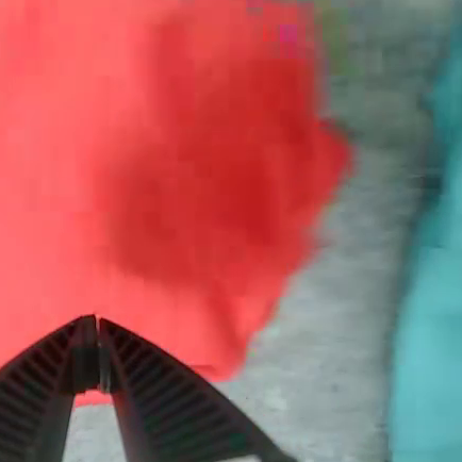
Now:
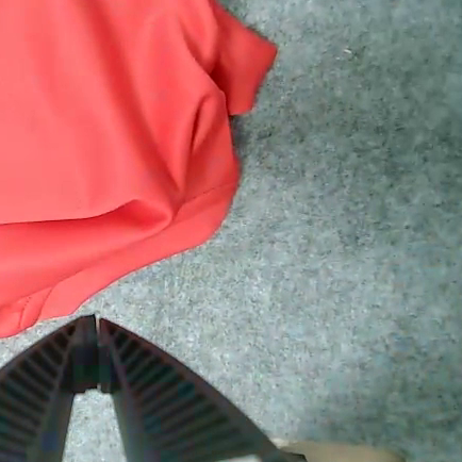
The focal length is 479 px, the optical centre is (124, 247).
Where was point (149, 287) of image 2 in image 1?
hidden
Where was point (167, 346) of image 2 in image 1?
hidden
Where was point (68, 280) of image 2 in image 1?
hidden
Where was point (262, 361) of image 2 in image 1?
out of view
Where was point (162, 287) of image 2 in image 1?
hidden
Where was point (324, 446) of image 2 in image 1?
out of view
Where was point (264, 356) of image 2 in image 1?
hidden
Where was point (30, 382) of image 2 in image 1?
on the gripper
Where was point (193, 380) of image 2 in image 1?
on the gripper
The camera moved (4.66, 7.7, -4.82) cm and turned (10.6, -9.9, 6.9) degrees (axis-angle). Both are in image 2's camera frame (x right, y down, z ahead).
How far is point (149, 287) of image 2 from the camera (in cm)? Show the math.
Match in image 1: hidden, so can't triangulate
Depth by eye ≈ 25.1 cm
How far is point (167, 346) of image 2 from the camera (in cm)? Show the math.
Match in image 1: hidden, so can't triangulate
Depth by eye ≈ 25.5 cm
